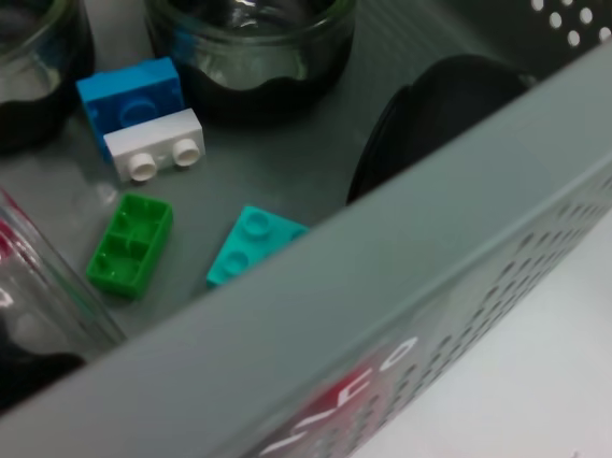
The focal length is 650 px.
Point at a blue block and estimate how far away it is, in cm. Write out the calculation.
Location: (127, 97)
Edges: (91, 121), (180, 88)
Span in pixels = √((180 − 91)² + (121 − 88)²) = 95 px
Actual span ≈ 3.1 cm
Depth = focal length × actual span / span in pixels = 650 × 3.1 / 95 = 21.2 cm
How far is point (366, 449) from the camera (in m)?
0.20
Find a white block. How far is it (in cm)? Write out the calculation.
Location: (146, 147)
Edges: (114, 161), (201, 133)
Span in pixels = √((201 − 114)² + (161 − 133)²) = 91 px
Actual span ≈ 3.1 cm
Depth = focal length × actual span / span in pixels = 650 × 3.1 / 91 = 22.1 cm
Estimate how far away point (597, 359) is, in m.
0.22
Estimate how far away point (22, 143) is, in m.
0.23
